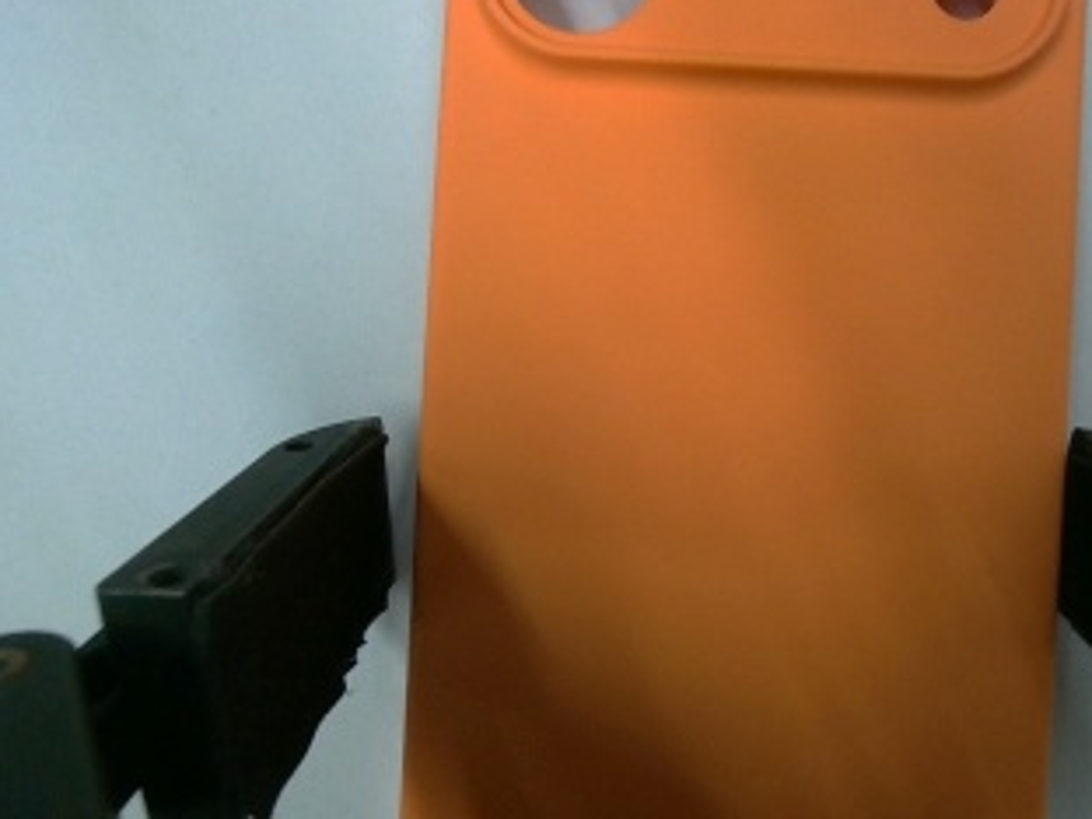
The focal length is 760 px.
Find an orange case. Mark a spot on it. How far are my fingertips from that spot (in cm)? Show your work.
Where the fingertips would meet: at (703, 443), depth ≈ 11.2 cm
Orange case: at (743, 407), depth ≈ 7.9 cm
Ahead = object depth - fingertip depth = 7.9 - 11.2 = -3.3 cm
Right of the fingertips ≈ 0.1 cm
Down from the fingertips ≈ -0.6 cm
Distance = √(ahead² + right² + down²) = √((-3.3)² + 0.1² + (-0.6)²) = 3.4 cm
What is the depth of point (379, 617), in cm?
9.0
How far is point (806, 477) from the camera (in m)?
0.079
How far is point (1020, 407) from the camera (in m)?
0.081
